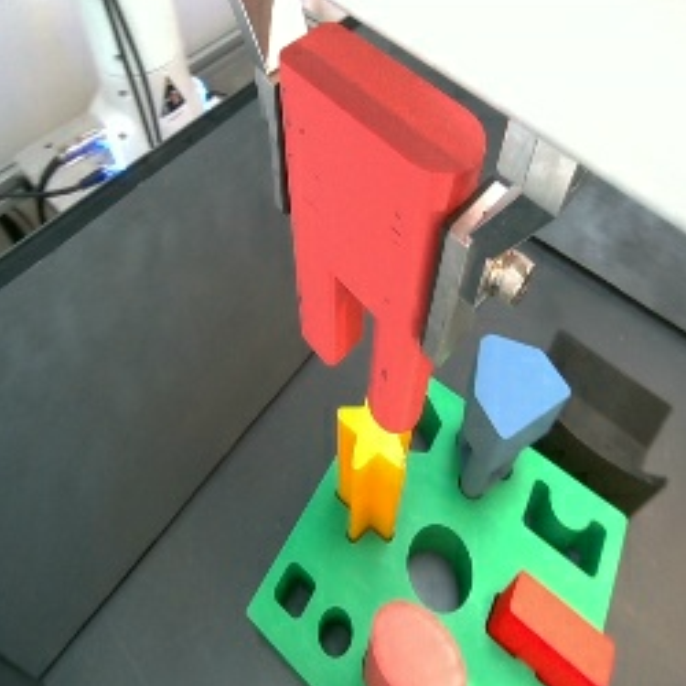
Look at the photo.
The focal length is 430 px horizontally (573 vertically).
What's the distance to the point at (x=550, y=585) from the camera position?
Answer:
Looking through the camera, the point at (x=550, y=585) is about 340 mm away.
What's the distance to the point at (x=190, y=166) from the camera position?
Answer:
Looking through the camera, the point at (x=190, y=166) is about 417 mm away.
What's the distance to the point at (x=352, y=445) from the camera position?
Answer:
Looking through the camera, the point at (x=352, y=445) is about 304 mm away.
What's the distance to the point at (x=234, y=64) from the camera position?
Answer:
Looking through the camera, the point at (x=234, y=64) is about 958 mm away.
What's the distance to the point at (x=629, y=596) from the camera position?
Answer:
Looking through the camera, the point at (x=629, y=596) is about 383 mm away.
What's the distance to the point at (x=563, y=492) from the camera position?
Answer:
Looking through the camera, the point at (x=563, y=492) is about 375 mm away.
